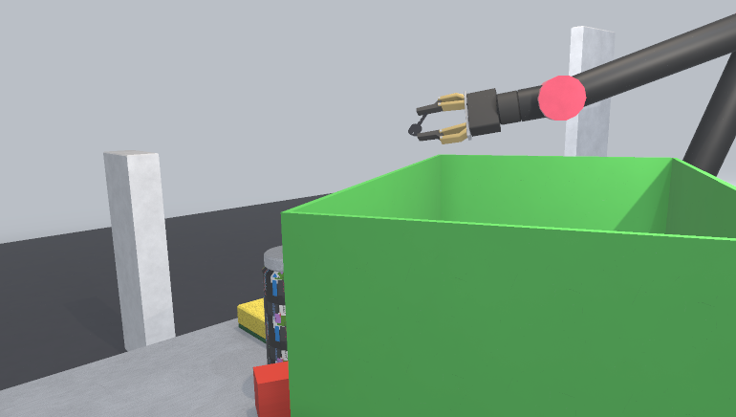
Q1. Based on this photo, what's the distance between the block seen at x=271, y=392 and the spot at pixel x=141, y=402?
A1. The distance separating the block seen at x=271, y=392 and the spot at pixel x=141, y=402 is roughly 6.3 inches.

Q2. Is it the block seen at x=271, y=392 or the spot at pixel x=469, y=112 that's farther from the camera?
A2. From the camera's viewpoint, the farther of the block seen at x=271, y=392 and the spot at pixel x=469, y=112 is the spot at pixel x=469, y=112.

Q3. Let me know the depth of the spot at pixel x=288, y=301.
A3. The spot at pixel x=288, y=301 has a depth from the camera of 18.6 inches.

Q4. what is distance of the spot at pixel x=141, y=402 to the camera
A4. The camera sees the spot at pixel x=141, y=402 at a depth of 22.1 inches.

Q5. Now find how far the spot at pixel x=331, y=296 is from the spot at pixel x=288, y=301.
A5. In the real scene, the spot at pixel x=288, y=301 and the spot at pixel x=331, y=296 are separated by 1.8 inches, point to point.

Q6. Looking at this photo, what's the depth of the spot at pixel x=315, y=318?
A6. The spot at pixel x=315, y=318 appears at a camera distance of 18.3 inches.

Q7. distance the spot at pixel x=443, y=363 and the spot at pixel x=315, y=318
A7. The real-world distance between the spot at pixel x=443, y=363 and the spot at pixel x=315, y=318 is approximately 4.6 inches.

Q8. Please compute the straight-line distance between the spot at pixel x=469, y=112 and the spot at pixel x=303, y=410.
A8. Straight-line distance, the spot at pixel x=469, y=112 to the spot at pixel x=303, y=410: 27.3 inches.

